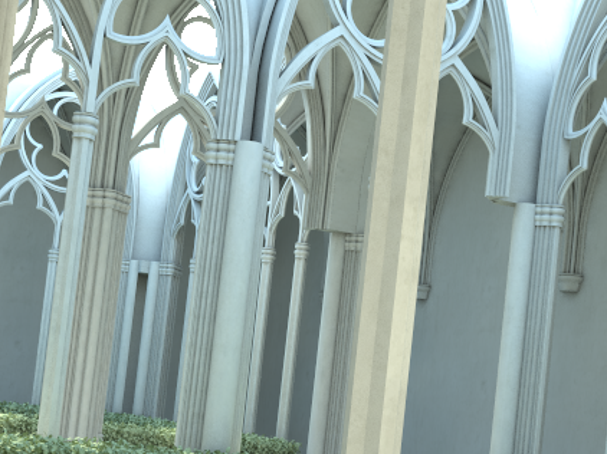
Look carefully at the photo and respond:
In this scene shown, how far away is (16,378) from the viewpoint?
2926cm

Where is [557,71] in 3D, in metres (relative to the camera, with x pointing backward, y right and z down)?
(-14.87, 2.93, -1.79)

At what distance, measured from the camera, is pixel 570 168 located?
68.6 feet

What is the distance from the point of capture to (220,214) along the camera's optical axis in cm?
1301

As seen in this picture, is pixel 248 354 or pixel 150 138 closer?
pixel 248 354

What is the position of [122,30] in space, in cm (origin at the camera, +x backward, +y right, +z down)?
(-1722, -240, -259)

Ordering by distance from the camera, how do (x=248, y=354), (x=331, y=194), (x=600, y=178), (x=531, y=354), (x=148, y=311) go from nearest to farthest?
(x=248, y=354) < (x=531, y=354) < (x=331, y=194) < (x=600, y=178) < (x=148, y=311)

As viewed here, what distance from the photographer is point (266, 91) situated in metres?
13.2

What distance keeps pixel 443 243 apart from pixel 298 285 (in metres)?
5.05

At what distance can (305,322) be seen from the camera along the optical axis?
29.3 m

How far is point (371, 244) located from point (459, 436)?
763 inches

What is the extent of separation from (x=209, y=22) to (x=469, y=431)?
900 cm

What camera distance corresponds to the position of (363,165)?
745 inches

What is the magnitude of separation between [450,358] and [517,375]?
924 centimetres

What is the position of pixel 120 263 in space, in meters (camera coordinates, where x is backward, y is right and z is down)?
(-17.39, -2.49, 0.50)

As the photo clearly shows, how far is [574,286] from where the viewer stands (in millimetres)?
20624

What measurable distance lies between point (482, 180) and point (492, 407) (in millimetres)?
4298

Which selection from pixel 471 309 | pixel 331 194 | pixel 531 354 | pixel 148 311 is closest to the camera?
pixel 531 354

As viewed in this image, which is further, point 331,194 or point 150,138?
point 150,138

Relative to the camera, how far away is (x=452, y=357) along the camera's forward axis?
77.5ft

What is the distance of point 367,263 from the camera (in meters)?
4.14

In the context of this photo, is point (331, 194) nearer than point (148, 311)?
Yes

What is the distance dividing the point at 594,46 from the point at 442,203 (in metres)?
10.4
